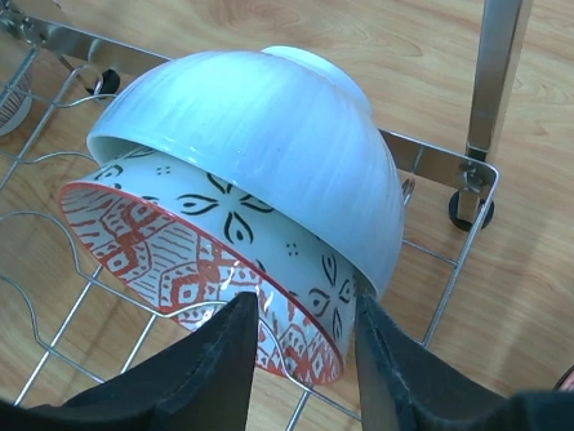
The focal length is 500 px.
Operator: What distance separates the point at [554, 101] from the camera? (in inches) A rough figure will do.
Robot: 11 inches
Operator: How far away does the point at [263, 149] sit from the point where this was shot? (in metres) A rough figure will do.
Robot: 0.14 metres
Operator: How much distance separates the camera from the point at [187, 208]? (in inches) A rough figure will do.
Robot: 5 inches
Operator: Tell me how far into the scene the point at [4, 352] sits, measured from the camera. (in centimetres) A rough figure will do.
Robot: 30 centimetres
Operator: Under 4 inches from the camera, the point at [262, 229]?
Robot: nope
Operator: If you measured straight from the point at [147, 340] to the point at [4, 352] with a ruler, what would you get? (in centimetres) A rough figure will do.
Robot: 9 centimetres
